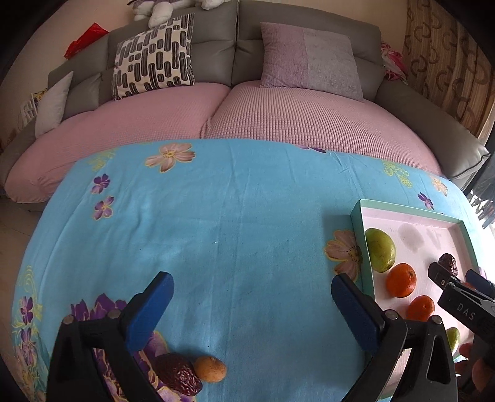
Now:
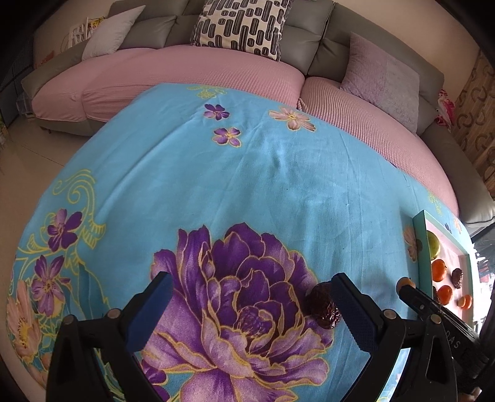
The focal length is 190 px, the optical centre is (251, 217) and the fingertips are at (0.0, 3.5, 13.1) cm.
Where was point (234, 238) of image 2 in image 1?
[98, 307]
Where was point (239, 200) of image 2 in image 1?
[102, 273]
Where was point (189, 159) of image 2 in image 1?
[75, 242]
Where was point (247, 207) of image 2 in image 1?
[106, 278]
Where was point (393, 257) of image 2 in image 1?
[296, 294]
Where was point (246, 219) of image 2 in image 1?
[105, 289]
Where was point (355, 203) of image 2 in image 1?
[230, 235]
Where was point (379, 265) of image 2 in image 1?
[263, 314]
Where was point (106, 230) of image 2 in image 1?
[43, 309]
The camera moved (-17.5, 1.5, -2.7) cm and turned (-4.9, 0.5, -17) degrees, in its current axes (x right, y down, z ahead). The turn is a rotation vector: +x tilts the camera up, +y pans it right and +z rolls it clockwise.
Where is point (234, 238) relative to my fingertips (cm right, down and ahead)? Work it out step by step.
Same point in image 1: (98, 307)
Lens distortion: too large to triangulate
Depth ≈ 17.4 cm
Right of the camera = (x - centre x) · depth / focal length = (234 - 251) · 17.4 / 190 = -1.6 cm
Down from the camera = (y - centre y) · depth / focal length = (238 - 217) · 17.4 / 190 = 1.9 cm
Offset = (right, down, depth) - fingertips = (-1.6, 1.9, 17.4) - (0.0, 3.5, 13.1) = (-1.6, -1.6, 4.3) cm
If I closed now, would that point be between the fingertips? no
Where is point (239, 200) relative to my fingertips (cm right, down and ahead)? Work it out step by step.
Same point in image 1: (102, 273)
Lens distortion: too large to triangulate
Depth ≈ 19.6 cm
Right of the camera = (x - centre x) · depth / focal length = (239 - 251) · 19.6 / 190 = -1.2 cm
Down from the camera = (y - centre y) · depth / focal length = (200 - 217) · 19.6 / 190 = -1.8 cm
Offset = (right, down, depth) - fingertips = (-1.2, -1.8, 19.6) - (0.0, 3.5, 13.1) = (-1.2, -5.3, 6.5) cm
If I closed now, would that point be between the fingertips? no
